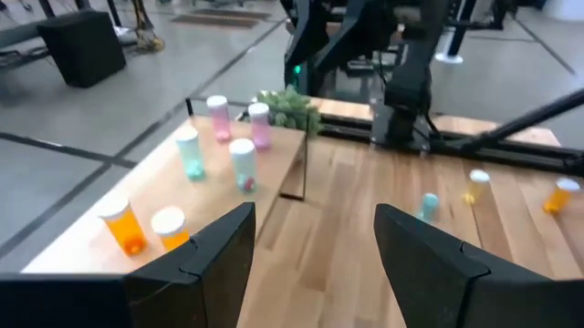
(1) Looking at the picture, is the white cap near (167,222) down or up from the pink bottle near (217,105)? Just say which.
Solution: Down.
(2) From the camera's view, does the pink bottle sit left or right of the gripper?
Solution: Left.
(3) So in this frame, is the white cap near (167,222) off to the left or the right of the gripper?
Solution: Left.
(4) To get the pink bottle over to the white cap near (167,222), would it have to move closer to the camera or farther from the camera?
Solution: Closer.
